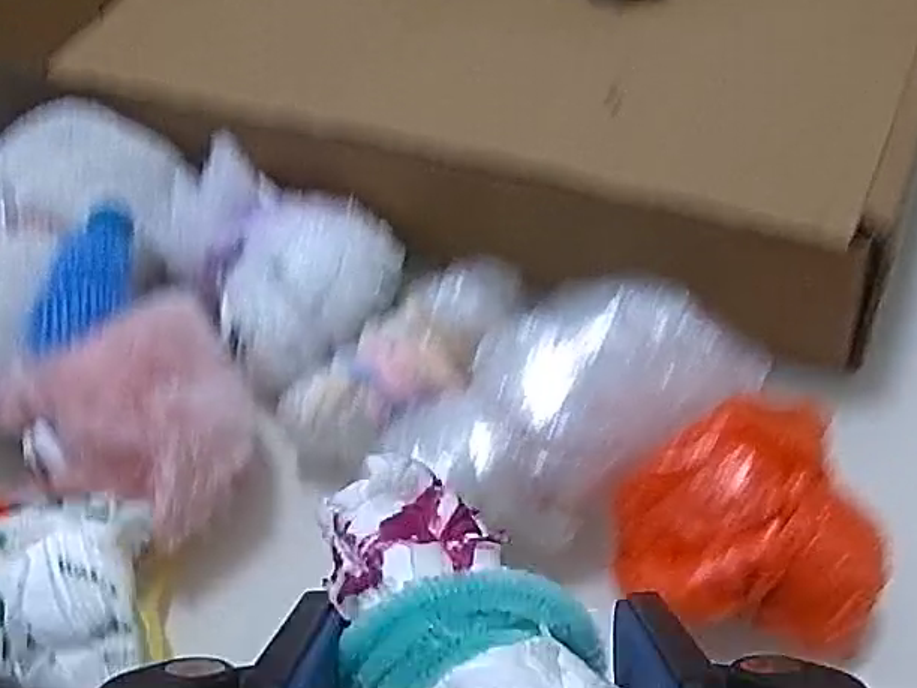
If the robot shifts sideways to the camera's right, does it go toward or away from the pink fluffy toy? -> away from
Rotate the picture 90 degrees clockwise: which edge, top or bottom, is the pink fluffy toy now closer to? -> top
